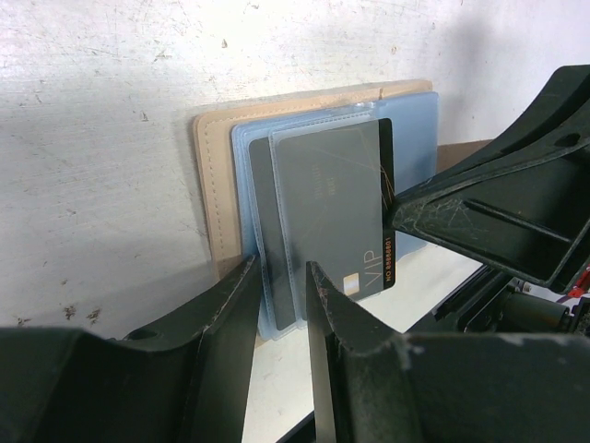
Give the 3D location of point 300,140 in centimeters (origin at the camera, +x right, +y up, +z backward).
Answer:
(0.3, 3.3, -14.3)

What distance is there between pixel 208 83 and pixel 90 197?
5.5 centimetres

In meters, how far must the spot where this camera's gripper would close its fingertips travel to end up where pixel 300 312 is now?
0.029

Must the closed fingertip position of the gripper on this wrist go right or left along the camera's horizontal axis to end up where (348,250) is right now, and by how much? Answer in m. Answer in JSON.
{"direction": "right", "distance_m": 0.031}

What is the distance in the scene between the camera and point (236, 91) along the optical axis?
13.4 cm

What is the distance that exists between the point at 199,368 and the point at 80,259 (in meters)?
0.071

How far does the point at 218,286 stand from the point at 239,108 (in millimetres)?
67

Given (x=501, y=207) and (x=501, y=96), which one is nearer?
(x=501, y=207)

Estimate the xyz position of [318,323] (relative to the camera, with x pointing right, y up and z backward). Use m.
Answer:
(0.006, -0.022, -0.083)

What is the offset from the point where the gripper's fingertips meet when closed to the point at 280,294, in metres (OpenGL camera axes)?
(0.000, -0.013, -0.008)

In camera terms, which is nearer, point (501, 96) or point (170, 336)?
point (170, 336)

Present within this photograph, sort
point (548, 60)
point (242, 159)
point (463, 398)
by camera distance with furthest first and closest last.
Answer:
point (548, 60) > point (242, 159) > point (463, 398)

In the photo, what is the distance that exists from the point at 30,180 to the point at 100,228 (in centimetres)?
2.3

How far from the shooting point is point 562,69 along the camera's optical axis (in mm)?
181

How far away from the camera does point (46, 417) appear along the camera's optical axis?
0.030m

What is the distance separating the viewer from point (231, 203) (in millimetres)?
139

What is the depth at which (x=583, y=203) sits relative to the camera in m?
0.156

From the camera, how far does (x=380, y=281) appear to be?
0.187m

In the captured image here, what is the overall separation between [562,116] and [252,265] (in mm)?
162

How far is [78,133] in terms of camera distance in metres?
0.103

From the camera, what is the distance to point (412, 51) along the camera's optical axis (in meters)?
0.204

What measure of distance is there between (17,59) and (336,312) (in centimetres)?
10.3

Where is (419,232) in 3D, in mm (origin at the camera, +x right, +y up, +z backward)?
(59, -3, -169)

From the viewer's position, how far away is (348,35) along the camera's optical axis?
167mm

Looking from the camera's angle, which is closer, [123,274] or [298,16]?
[123,274]

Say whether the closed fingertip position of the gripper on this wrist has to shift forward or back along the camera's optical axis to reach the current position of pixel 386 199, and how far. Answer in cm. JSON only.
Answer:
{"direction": "forward", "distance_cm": 2.6}

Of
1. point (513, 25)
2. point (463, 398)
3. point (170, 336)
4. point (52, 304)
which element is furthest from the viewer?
point (513, 25)
